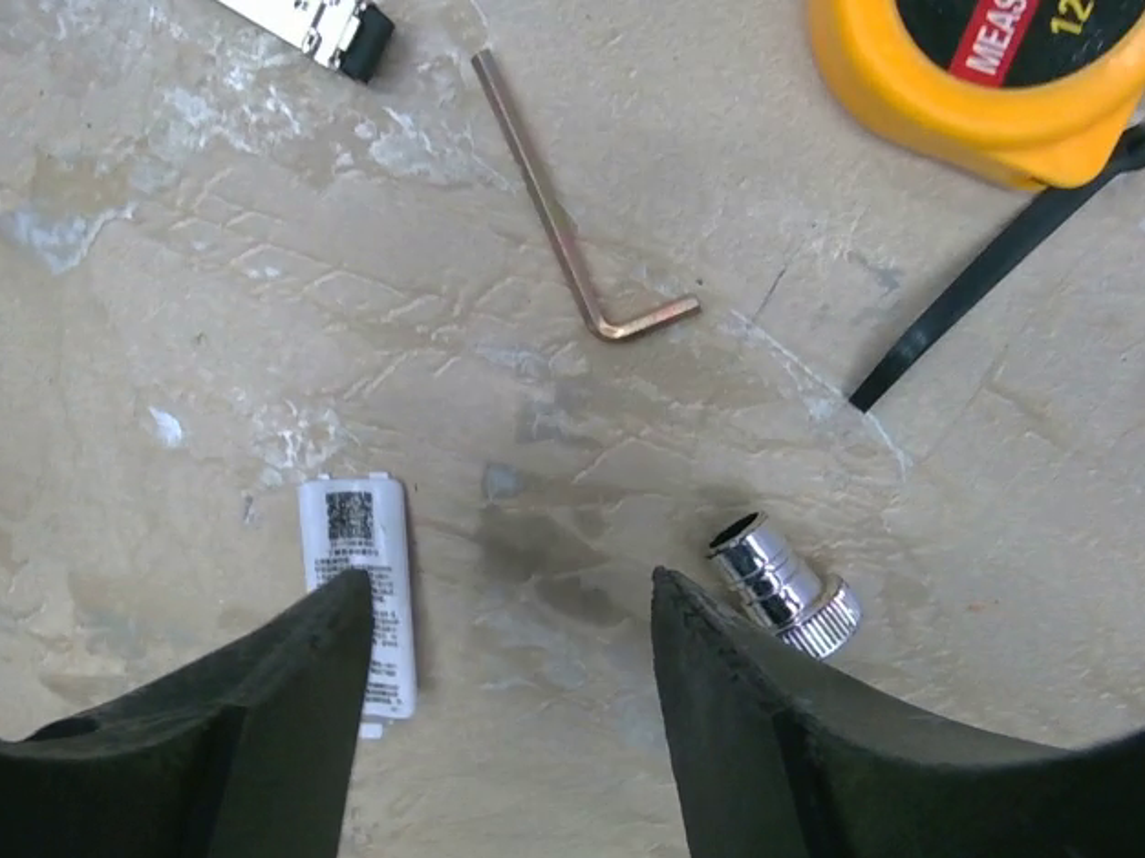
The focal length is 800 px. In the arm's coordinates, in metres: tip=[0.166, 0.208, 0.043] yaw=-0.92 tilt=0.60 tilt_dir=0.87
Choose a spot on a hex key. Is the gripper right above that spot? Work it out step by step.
Hex key: at (668, 311)
Where the gripper would land: (529, 538)
Gap right in the image ≈ 0.028 m
Gap up in the image ≈ 0.050 m
Image right, in the arm's axes = (cos(yaw), sin(yaw)) = (cos(-0.92), sin(-0.92)) = (0.606, -0.796)
Image up, in the arm's axes = (-sin(yaw), cos(yaw)) = (0.796, 0.606)
Move = gap right × image right + gap up × image up = 0.028 × (0.606, -0.796) + 0.050 × (0.796, 0.606) = (0.057, 0.008) m
Target = tip + move = (0.166, 0.208) + (0.057, 0.008) = (0.223, 0.216) m
Length of the move = √(0.057² + 0.008²) = 0.058 m
Lined up (within 0.02 m)? 0.058 ≥ 0.02, so no
